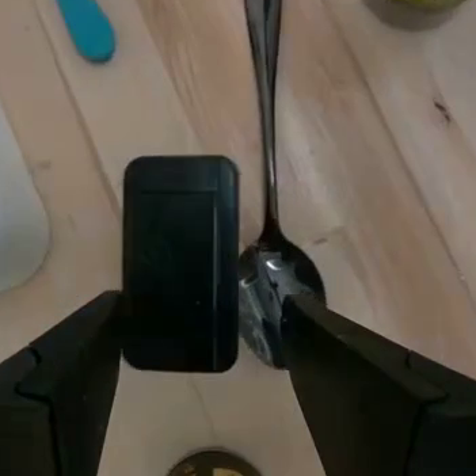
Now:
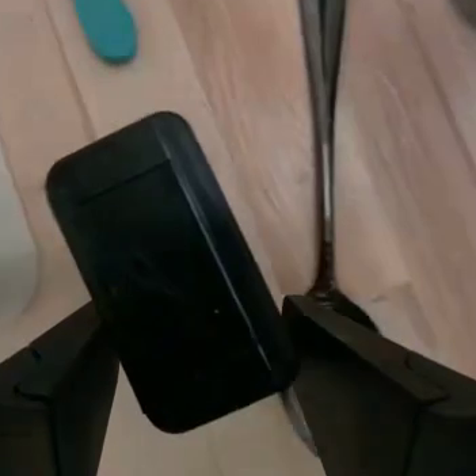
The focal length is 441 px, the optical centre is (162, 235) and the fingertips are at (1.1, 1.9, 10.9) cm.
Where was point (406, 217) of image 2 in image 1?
[337, 174]
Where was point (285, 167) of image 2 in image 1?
[238, 137]
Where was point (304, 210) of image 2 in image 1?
[254, 171]
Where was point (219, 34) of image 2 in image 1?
[181, 36]
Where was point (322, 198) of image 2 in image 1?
[267, 163]
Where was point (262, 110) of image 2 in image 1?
[218, 94]
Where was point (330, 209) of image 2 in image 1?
[274, 171]
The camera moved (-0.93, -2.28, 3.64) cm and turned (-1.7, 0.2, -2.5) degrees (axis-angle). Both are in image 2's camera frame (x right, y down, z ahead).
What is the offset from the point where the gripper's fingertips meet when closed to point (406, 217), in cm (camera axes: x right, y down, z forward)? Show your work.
Match in image 1: (337, 174)
Lens distortion: small
Without the rotation = (337, 174) rotated by (1.7, -0.2, 2.5) degrees = (339, 168)
Disparity in x = 339 − 406 = -67 px
Pixels from centre = 339 − 162 = 177 px
Depth = (focal length × move right − pixels from centre × move ahead) / disparity = (441 × (-0.93) − 177 × 3.64) / (-67) = (-410.13 − 644.28) / (-67) = -1054.41 / (-67) = 15.7 cm
Right of the camera = (x − centre x) × depth / focal length = (406 − 162) × 15.7 / 441 = 8.7 cm
Down from the camera = (y − centre y) × depth / focal length = (217 − 235) × 15.7 / 441 = -0.6 cm
From the fingertips = (right, down, depth) − fingertips = (8.7, -0.6, 15.7) − (1.1, 1.9, 10.9) = (7.6, -2.5, 4.8) cm
Between the fingers? no
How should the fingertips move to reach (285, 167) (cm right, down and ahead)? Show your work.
Match in image 1: (238, 137)
Lens distortion: small
Without the rotation = (238, 137) rotated by (1.7, -0.2, 2.5) degrees = (241, 127)
Disparity in x = 241 − 285 = -44 px
Pixels from centre = 241 − 162 = 79 px
Depth = (focal length × move right − pixels from centre × move ahead) / disparity = (441 × (-0.93) − 79 × 3.64) / (-44) = (-410.13 − 287.56) / (-44) = -697.69 / (-44) = 15.9 cm
Right of the camera = (x − centre x) × depth / focal length = (285 − 162) × 15.9 / 441 = 4.4 cm
Down from the camera = (y − centre y) × depth / focal length = (167 − 235) × 15.9 / 441 = -2.5 cm
From the fingertips = (right, down, depth) − fingertips = (4.4, -2.5, 15.9) − (1.1, 1.9, 10.9) = (3.3, -4.4, 5.0) cm
Between the fingers? no
